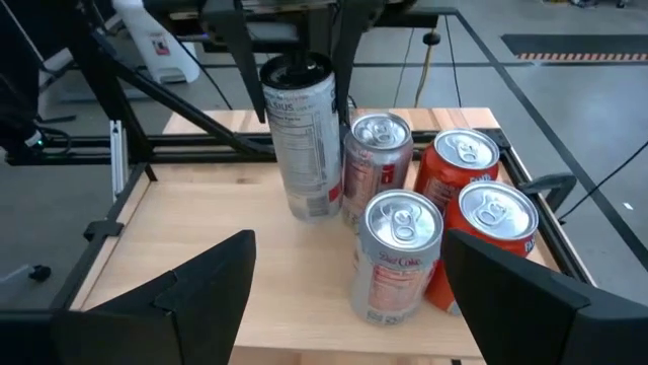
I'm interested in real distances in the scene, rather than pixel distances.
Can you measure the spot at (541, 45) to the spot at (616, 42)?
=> 0.68 meters
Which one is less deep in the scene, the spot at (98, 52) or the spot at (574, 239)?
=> the spot at (98, 52)
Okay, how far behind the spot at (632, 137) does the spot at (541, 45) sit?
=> 0.90 meters
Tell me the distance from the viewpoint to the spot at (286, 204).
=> 0.41 meters
